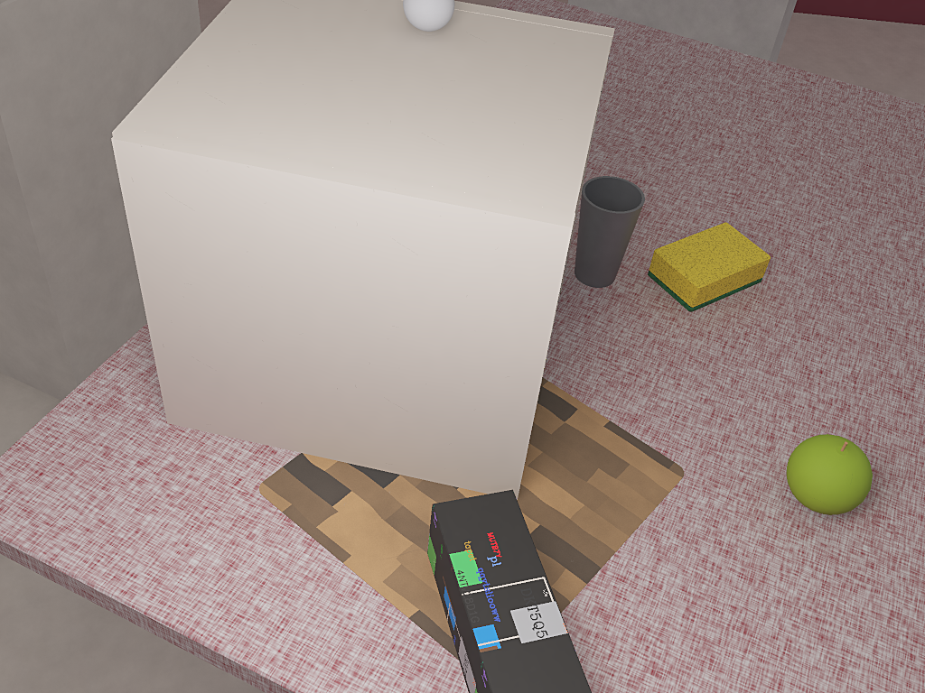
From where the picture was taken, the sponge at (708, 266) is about 104 cm away.
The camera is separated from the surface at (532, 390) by 74 cm.
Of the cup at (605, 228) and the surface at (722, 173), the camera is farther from the surface at (722, 173).
